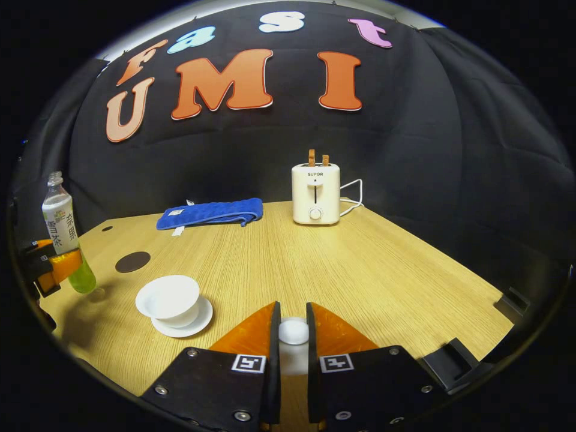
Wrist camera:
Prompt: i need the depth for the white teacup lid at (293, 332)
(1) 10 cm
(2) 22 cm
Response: (1) 10 cm

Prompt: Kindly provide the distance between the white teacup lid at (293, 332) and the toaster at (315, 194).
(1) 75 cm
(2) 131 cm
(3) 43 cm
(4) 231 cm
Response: (3) 43 cm

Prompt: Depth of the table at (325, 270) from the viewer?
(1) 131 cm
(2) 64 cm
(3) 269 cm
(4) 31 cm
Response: (4) 31 cm

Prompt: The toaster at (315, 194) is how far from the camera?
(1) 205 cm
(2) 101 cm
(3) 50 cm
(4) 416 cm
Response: (3) 50 cm

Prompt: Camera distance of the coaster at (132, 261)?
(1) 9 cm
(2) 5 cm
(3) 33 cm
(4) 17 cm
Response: (3) 33 cm

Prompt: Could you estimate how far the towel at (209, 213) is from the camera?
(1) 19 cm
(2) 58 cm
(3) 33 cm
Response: (2) 58 cm

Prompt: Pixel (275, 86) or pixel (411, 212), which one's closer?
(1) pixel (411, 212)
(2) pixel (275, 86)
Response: (2) pixel (275, 86)

